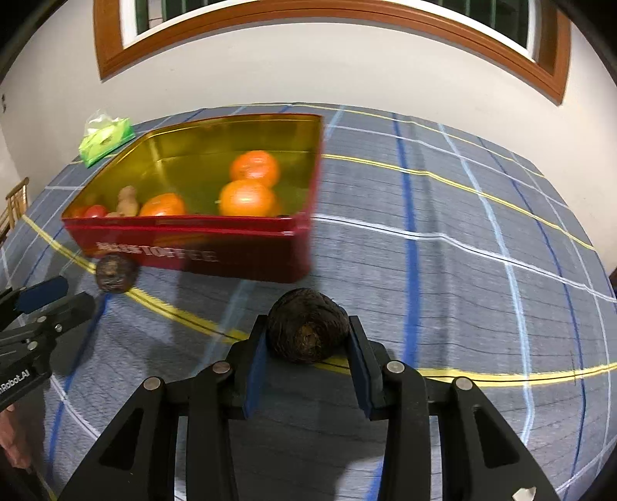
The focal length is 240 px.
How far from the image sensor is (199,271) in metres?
0.147

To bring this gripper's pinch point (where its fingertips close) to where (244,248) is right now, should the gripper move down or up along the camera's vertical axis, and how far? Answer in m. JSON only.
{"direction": "up", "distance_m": 0.044}

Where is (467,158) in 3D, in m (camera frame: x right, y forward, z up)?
(0.253, 0.288, 0.163)

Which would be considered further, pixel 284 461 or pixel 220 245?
pixel 220 245

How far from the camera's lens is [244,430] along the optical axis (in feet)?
0.301

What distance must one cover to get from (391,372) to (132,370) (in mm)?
143

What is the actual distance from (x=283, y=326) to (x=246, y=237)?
1.92 inches

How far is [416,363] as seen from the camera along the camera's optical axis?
0.368 ft

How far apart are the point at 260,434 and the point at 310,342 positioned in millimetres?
55

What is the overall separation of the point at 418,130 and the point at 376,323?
37.7 centimetres

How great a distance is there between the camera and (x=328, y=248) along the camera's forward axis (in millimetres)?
165

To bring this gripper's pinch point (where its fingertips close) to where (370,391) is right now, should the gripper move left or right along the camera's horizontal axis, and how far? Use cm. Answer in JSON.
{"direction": "right", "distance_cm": 2.0}

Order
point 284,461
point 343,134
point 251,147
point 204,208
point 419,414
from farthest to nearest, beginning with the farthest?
point 343,134 > point 251,147 > point 204,208 > point 284,461 > point 419,414

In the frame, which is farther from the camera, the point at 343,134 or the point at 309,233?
the point at 343,134

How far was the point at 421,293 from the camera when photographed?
5.53 inches

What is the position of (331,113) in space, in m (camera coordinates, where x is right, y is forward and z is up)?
(0.043, 0.373, 0.273)

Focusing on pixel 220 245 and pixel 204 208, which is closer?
pixel 220 245

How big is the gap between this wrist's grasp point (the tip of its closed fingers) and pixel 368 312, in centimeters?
3.5

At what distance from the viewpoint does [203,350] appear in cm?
11.8

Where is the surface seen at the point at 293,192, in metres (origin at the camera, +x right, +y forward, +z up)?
(-0.013, 0.206, 0.062)

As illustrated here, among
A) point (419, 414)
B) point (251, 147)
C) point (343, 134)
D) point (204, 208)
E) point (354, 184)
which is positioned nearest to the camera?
point (419, 414)

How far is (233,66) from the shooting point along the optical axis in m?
0.449

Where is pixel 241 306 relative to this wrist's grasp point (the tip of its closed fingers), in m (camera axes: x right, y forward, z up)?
(-0.041, 0.007, 0.010)

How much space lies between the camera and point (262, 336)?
97 mm

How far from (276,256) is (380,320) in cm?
6.9

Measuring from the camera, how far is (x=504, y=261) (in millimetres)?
158

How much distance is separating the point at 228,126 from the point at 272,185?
4.61 inches
